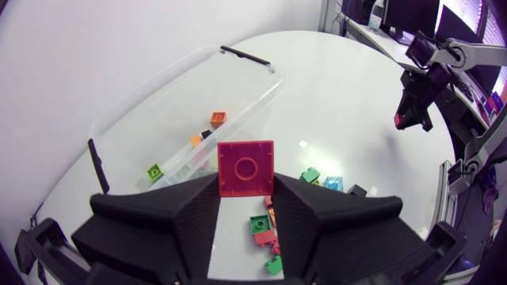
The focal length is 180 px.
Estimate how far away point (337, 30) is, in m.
1.27
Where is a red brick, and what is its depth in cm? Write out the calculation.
Pixel: (246, 168)
Endpoints: (245, 141), (246, 197)
Size in the image = sqrt((246 - 245)^2 + (197 - 141)^2) = 56 px
Actual size ≈ 3.2 cm
Distance = focal length * actual size / size in the image = 180 * 3.2 / 56 = 10.3 cm
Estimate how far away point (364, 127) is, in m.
0.40
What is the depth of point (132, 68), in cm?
43.6
